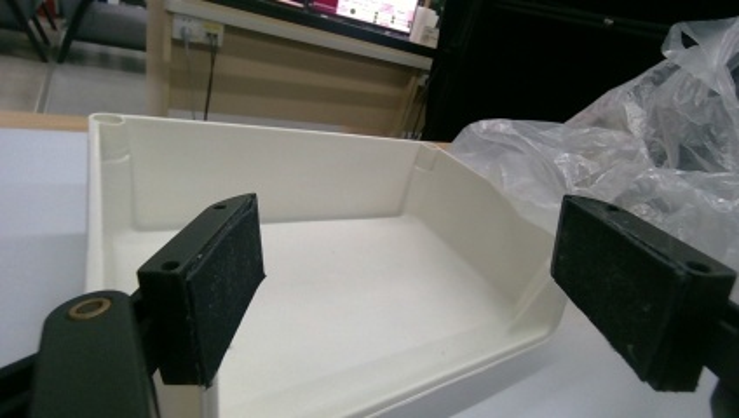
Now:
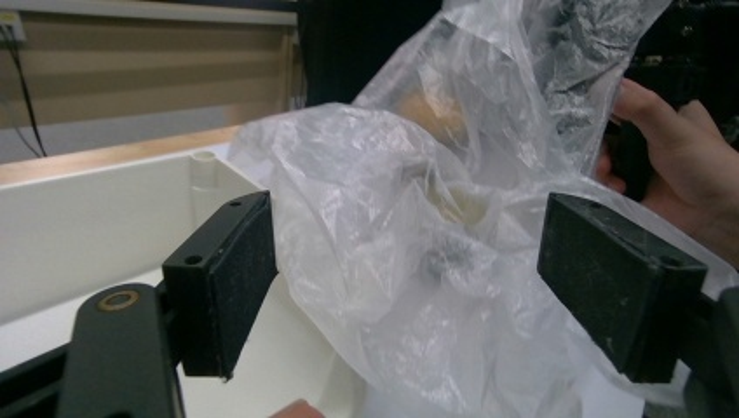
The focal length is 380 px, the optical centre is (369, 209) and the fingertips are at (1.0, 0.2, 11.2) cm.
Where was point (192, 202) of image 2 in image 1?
[410, 178]
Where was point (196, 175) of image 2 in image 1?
[420, 157]
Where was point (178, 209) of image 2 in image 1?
[395, 181]
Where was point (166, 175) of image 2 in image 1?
[396, 152]
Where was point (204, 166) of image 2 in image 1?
[429, 153]
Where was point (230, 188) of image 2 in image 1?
[443, 173]
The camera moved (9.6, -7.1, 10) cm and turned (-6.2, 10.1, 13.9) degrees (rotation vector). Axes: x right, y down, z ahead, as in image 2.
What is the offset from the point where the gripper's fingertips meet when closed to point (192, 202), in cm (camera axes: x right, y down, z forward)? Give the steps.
Same point in image 1: (410, 178)
Lens distortion: small
Corrected for the turn = (410, 178) rotated by (6.2, -10.1, -13.9) degrees = (330, 135)
Shift in x = 330 - 192 = 138 px
Pixels from centre = 330 - 369 = -39 px
Depth = (focal length * move right - pixels from centre * move ahead) / shift = (380 * 9.6 - (-39) * 10) / 138 = (3648 - (-390)) / 138 = 4038 / 138 = 29.3 cm
Right of the camera = (x - centre x) * depth / focal length = (192 - 369) * 29.3 / 380 = -13.6 cm
Down from the camera = (y - centre y) * depth / focal length = (202 - 209) * 29.3 / 380 = -0.5 cm
From the fingertips = (right, down, depth) - fingertips = (-13.6, -0.5, 29.3) - (1.0, 0.2, 11.2) = (-14.6, -0.7, 18.1) cm
Would closing now pinch that exact spot? no
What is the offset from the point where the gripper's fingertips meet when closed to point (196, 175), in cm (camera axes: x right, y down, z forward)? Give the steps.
Same point in image 1: (420, 157)
Lens distortion: small
Corrected for the turn = (420, 157) rotated by (6.2, -10.1, -13.9) degrees = (334, 112)
Shift in x = 334 - 196 = 138 px
Pixels from centre = 334 - 369 = -35 px
Depth = (focal length * move right - pixels from centre * move ahead) / shift = (380 * 9.6 - (-35) * 10) / 138 = (3648 - (-350)) / 138 = 3998 / 138 = 29.0 cm
Right of the camera = (x - centre x) * depth / focal length = (196 - 369) * 29.0 / 380 = -13.2 cm
Down from the camera = (y - centre y) * depth / focal length = (175 - 209) * 29.0 / 380 = -2.6 cm
From the fingertips = (right, down, depth) - fingertips = (-13.2, -2.6, 29.0) - (1.0, 0.2, 11.2) = (-14.2, -2.8, 17.8) cm
Would closing now pinch that exact spot? no
